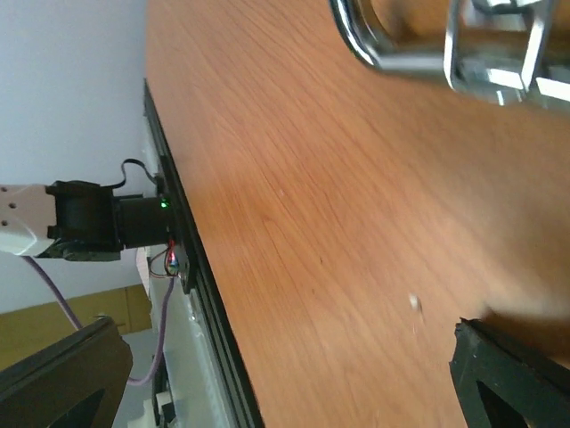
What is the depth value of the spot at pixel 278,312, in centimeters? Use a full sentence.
From the viewpoint of this photo, the spot at pixel 278,312 is 20.5 cm away.
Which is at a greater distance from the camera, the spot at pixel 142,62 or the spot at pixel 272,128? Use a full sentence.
As for the spot at pixel 142,62 and the spot at pixel 272,128, the farther away is the spot at pixel 142,62.
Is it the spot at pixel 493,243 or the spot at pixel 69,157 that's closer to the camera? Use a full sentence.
For the spot at pixel 493,243 versus the spot at pixel 69,157, closer to the camera is the spot at pixel 493,243.
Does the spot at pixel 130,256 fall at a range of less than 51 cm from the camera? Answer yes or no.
No
